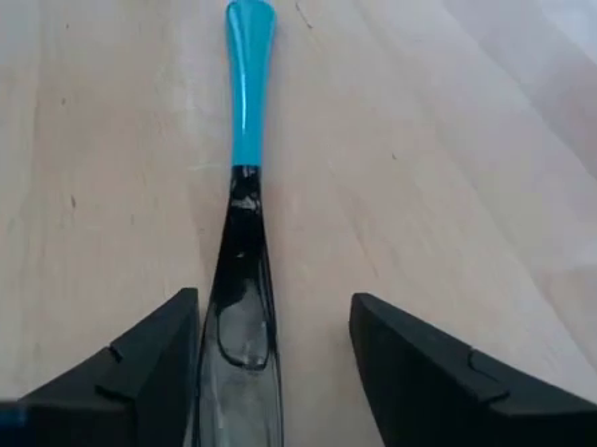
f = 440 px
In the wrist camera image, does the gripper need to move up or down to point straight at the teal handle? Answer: up
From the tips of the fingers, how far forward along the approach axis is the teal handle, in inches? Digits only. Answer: 2.2
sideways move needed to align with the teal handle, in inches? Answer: 0.4 left
